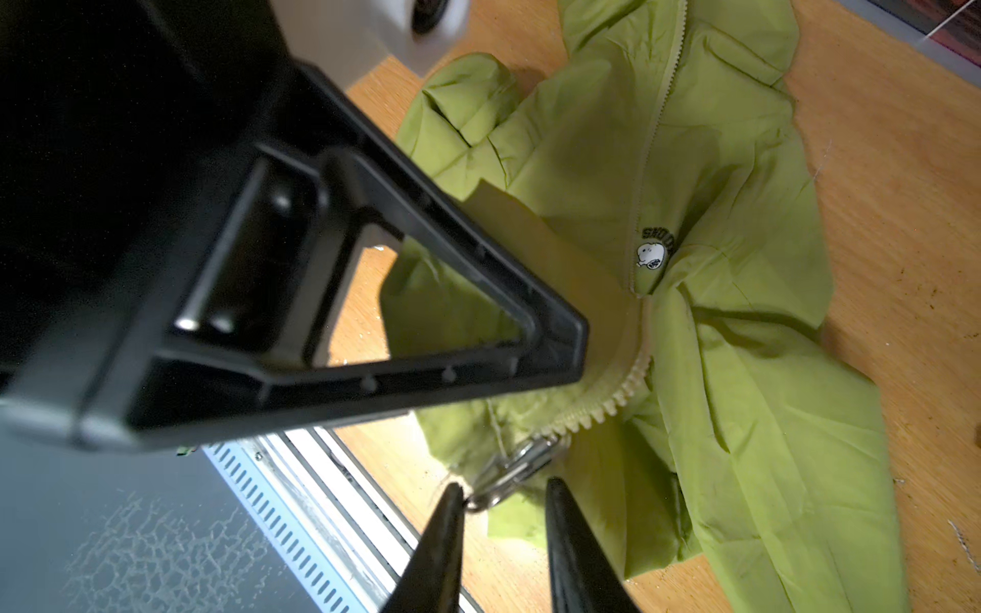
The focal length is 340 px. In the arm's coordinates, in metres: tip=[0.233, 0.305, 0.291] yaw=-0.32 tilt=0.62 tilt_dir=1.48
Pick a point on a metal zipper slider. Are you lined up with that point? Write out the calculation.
Metal zipper slider: at (482, 499)
Going straight down, the gripper lands at: (496, 498)
Gap right in the image ≈ -0.004 m
Gap up in the image ≈ 0.000 m
Image right, in the arm's axes = (cos(yaw), sin(yaw)) = (cos(-0.32), sin(-0.32)) = (0.949, -0.315)
Image up, in the arm's axes = (-sin(yaw), cos(yaw)) = (0.315, 0.949)
Move = gap right × image right + gap up × image up = -0.004 × (0.949, -0.315) + 0.000 × (0.315, 0.949) = (-0.004, 0.001) m
Target = tip + move = (0.233, 0.305) + (-0.004, 0.001) = (0.229, 0.306) m
Length of the move = √((-0.004)² + 0.001²) = 0.004 m
Lined up (within 0.02 m)? 0.004 < 0.02, so yes
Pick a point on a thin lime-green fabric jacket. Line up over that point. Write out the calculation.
Thin lime-green fabric jacket: at (638, 182)
Going straight down, the gripper lands at: (496, 498)
Gap right in the image ≈ 0.106 m
Gap up in the image ≈ 0.197 m
Image right, in the arm's axes = (cos(yaw), sin(yaw)) = (cos(-0.32), sin(-0.32)) = (0.949, -0.315)
Image up, in the arm's axes = (-sin(yaw), cos(yaw)) = (0.315, 0.949)
Move = gap right × image right + gap up × image up = 0.106 × (0.949, -0.315) + 0.197 × (0.315, 0.949) = (0.163, 0.154) m
Target = tip + move = (0.233, 0.305) + (0.163, 0.154) = (0.396, 0.459) m
Length of the move = √(0.163² + 0.154²) = 0.224 m
Lined up before moving (within 0.02 m)? 0.224 ≥ 0.02, so no
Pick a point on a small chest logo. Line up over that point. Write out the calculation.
Small chest logo: at (655, 250)
Going straight down, the gripper lands at: (496, 498)
Gap right in the image ≈ 0.117 m
Gap up in the image ≈ 0.128 m
Image right, in the arm's axes = (cos(yaw), sin(yaw)) = (cos(-0.32), sin(-0.32)) = (0.949, -0.315)
Image up, in the arm's axes = (-sin(yaw), cos(yaw)) = (0.315, 0.949)
Move = gap right × image right + gap up × image up = 0.117 × (0.949, -0.315) + 0.128 × (0.315, 0.949) = (0.151, 0.085) m
Target = tip + move = (0.233, 0.305) + (0.151, 0.085) = (0.384, 0.390) m
Length of the move = √(0.151² + 0.085²) = 0.173 m
Lined up before moving (within 0.02 m)? 0.173 ≥ 0.02, so no
